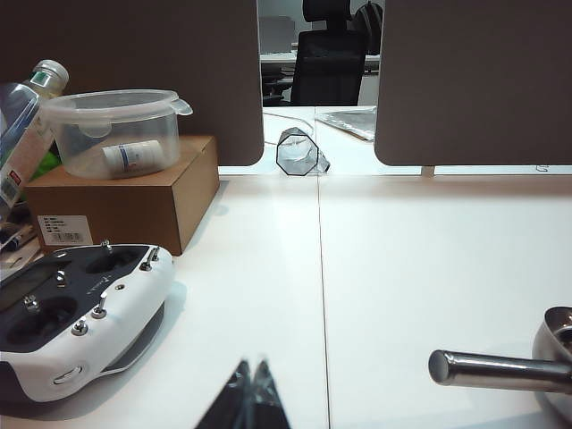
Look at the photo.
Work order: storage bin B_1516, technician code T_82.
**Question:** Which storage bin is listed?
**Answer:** The storage bin listed is B_1516.

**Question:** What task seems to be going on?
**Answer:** A gripper is poised over a white desk, perhaps about to reach for something on it.

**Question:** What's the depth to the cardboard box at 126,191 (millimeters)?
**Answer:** 468 mm

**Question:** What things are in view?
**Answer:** In view are a white and black remote controller, a cardboard box, a clear lidded tub, a bottle, a faceted glass object, a metal item with a handle, dark panels and an office chair.

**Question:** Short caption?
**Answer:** Gripper above a cluttered office desk

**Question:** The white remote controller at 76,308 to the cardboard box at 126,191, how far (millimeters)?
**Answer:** 180 mm

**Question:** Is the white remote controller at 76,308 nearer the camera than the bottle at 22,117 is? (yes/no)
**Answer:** yes

